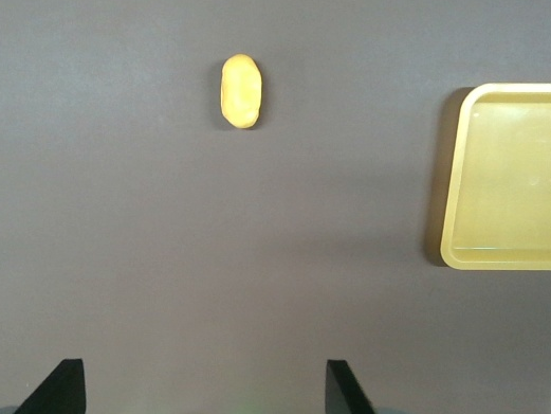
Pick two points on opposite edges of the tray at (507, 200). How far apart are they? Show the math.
Physical span ≈ 26.5 cm
Edge pixels: (503, 84), (503, 268)
Span in the image = 268 − 84 = 184 px
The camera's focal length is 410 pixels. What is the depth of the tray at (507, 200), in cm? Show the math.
Distance from the camera = focal length × physical span ÷ span in the image = 410 × 26.5 ÷ 184 = 59.0 cm
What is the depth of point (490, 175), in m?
0.60
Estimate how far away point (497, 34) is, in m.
0.55
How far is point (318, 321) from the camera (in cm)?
66.0
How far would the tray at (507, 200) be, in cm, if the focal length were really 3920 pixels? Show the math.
Distance from the camera = focal length × physical span ÷ span in the image = 3920 × 26.5 ÷ 184 = 564.6 cm
